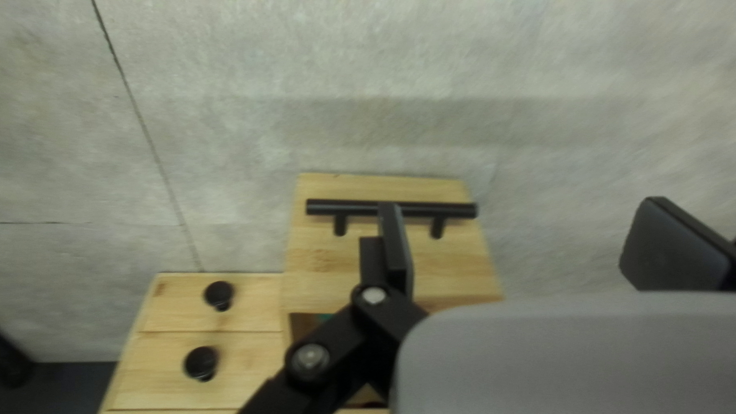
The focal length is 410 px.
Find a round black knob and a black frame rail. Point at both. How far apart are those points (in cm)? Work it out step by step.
Round black knob: at (218, 292), depth ≈ 44.0 cm
Black frame rail: at (341, 209), depth ≈ 31.1 cm
Offset in the image plane ≈ 16.4 cm
Depth offset = 44.0 - 31.1 = 12.9 cm
Straight-line distance = √(offset in the image plane² + depth offset²) = √(16.4² + 12.9²) = 20.9 cm
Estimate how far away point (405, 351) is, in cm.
7.6
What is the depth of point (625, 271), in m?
0.153
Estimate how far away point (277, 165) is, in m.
0.382
